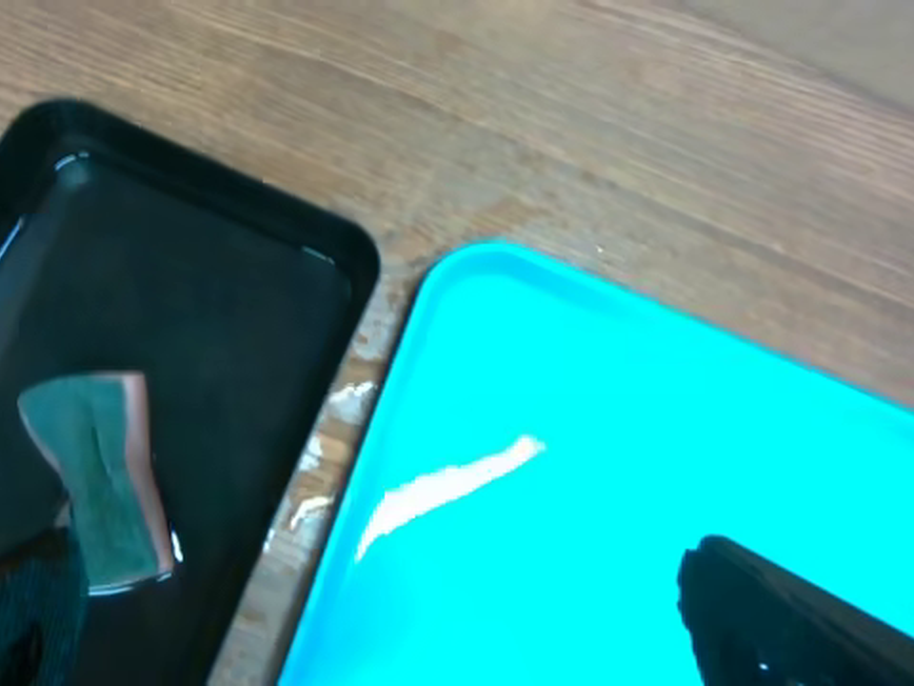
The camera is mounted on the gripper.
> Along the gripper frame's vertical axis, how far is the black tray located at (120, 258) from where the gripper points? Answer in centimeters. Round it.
Down 3cm
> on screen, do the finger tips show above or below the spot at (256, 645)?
Above
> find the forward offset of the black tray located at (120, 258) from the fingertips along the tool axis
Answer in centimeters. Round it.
Approx. 23cm
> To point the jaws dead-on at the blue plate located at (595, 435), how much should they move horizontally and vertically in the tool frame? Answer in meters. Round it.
Right 0.12m, down 0.12m
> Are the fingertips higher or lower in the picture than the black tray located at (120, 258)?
Lower
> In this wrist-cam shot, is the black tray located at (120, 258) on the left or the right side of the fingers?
Left
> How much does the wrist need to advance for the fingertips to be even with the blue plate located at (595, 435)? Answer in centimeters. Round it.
Approx. 22cm
